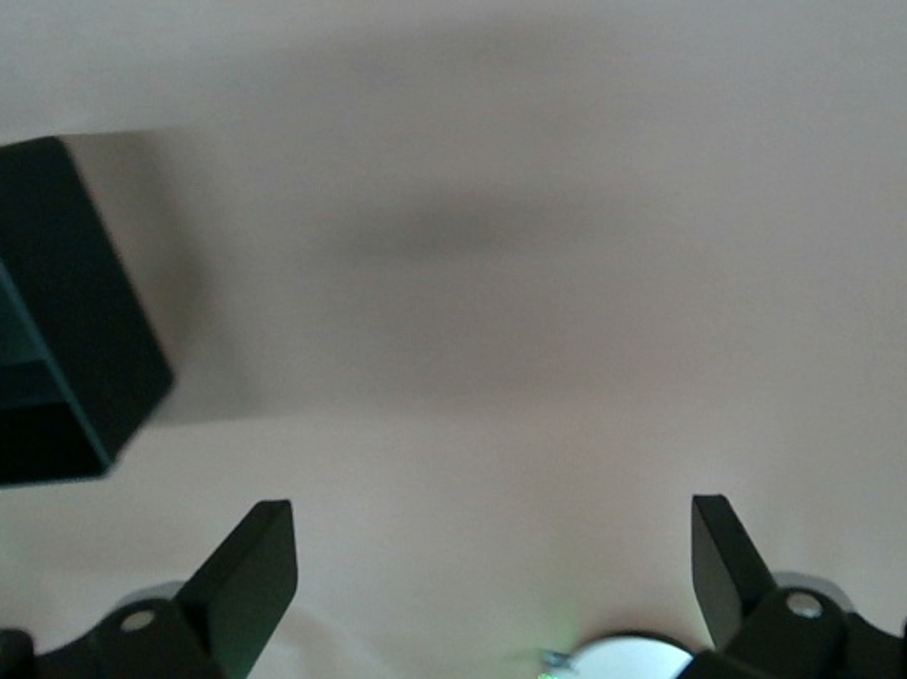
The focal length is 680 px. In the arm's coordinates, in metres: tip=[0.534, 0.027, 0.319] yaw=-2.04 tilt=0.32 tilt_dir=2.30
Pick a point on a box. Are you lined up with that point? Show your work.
Box: at (58, 314)
Where the gripper would land: (575, 161)
Error right in the image ≈ -0.341 m
Error up in the image ≈ -0.089 m
Image right, in the arm's axes = (cos(yaw), sin(yaw)) = (cos(-2.04), sin(-2.04)) = (-0.452, -0.892)
Image up, in the arm's axes = (-sin(yaw), cos(yaw)) = (0.892, -0.452)
Move = error right × image right + error up × image up = -0.341 × (-0.452, -0.892) + (-0.089) × (0.892, -0.452) = (0.075, 0.344) m
Goal = tip + move = (0.534, 0.027) + (0.075, 0.344) = (0.609, 0.371) m
Distance to move = √(0.075² + 0.344²) = 0.352 m
Lined up (within 0.02 m)? 0.352 ≥ 0.02, so no
